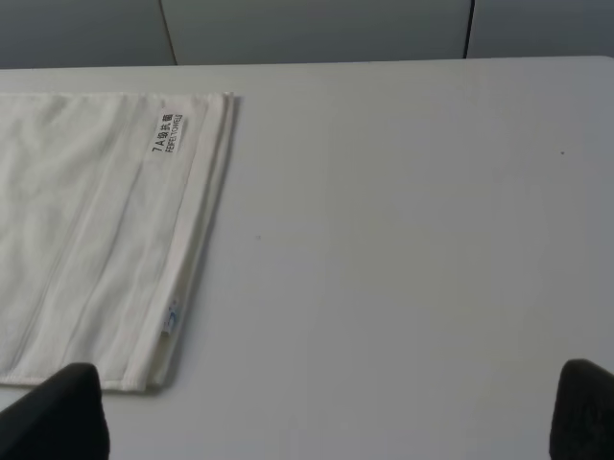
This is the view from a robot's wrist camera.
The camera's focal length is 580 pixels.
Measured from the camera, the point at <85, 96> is 61.2 cm away.
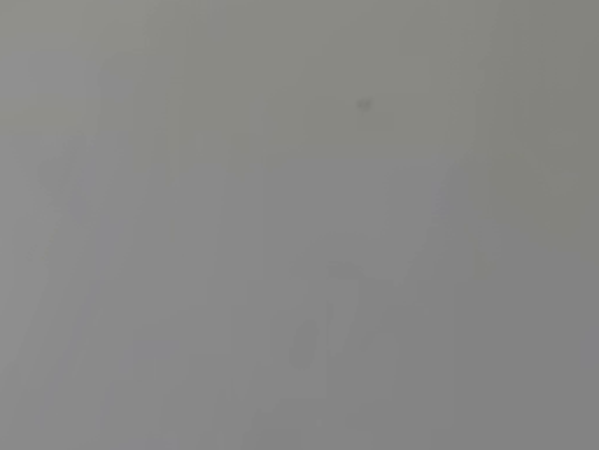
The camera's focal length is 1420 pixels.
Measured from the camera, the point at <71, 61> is 49.5 cm away.
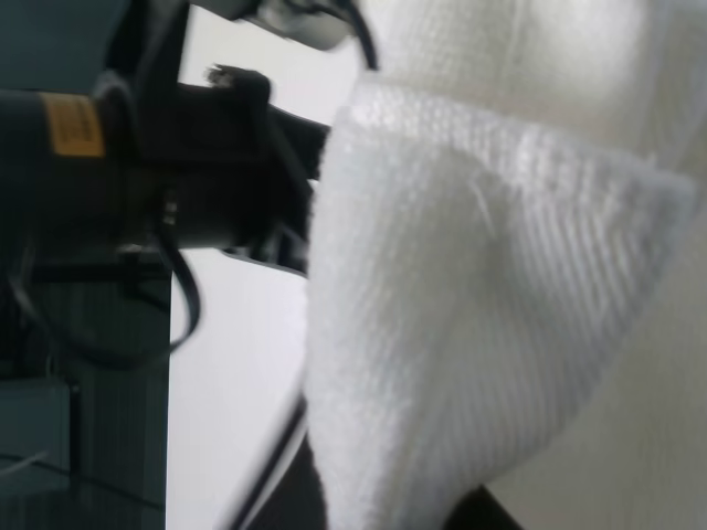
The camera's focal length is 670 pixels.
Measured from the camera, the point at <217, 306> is 54.0 cm away.
